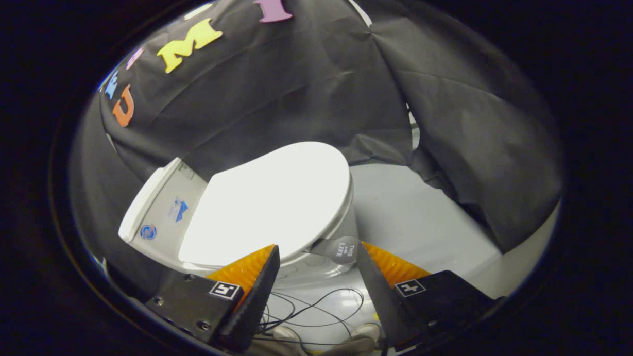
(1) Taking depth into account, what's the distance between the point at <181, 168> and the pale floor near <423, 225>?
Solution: Roughly 36.0 in
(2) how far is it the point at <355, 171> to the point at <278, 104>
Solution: Roughly 23.9 in
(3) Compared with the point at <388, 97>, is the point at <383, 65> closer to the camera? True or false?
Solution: True
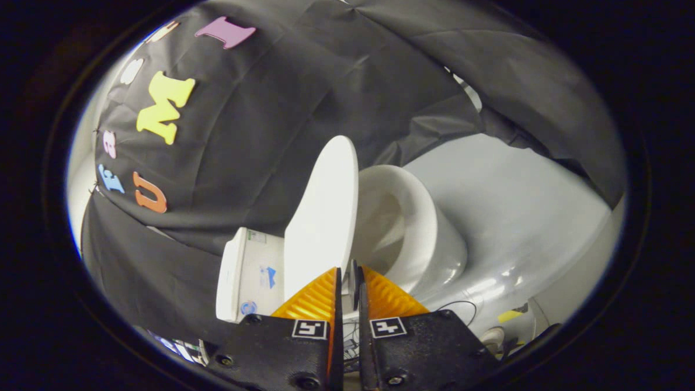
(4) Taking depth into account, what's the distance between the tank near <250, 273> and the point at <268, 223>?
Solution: Roughly 35.4 in
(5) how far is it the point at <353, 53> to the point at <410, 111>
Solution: Roughly 17.4 in
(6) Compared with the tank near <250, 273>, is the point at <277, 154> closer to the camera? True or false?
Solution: False
